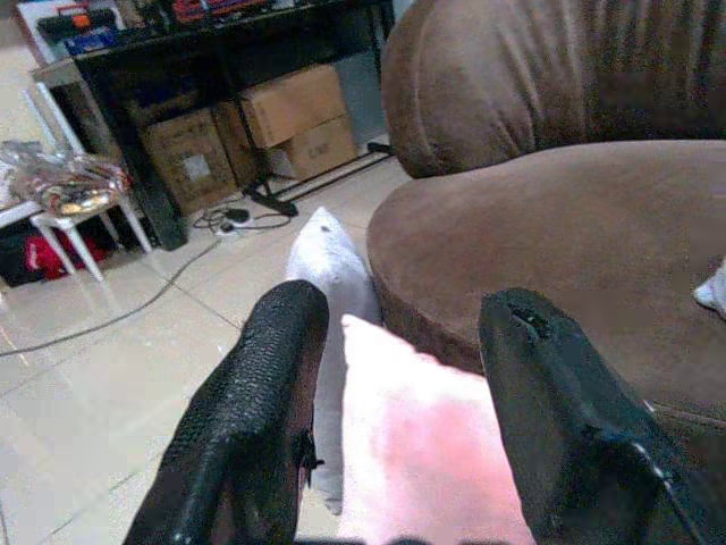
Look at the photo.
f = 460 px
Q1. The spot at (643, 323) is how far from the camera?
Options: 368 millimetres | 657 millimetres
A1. 368 millimetres

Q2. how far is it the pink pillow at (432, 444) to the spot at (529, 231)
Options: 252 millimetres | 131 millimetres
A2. 252 millimetres

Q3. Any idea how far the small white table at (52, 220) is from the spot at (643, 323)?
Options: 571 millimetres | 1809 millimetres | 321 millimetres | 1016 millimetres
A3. 1809 millimetres

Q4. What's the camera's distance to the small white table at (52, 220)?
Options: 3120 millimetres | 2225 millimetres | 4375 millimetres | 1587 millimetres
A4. 1587 millimetres

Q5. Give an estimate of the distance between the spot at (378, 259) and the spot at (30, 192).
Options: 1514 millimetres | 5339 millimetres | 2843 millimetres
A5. 1514 millimetres

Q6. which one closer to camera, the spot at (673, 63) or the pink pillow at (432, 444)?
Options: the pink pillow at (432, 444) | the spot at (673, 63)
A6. the pink pillow at (432, 444)

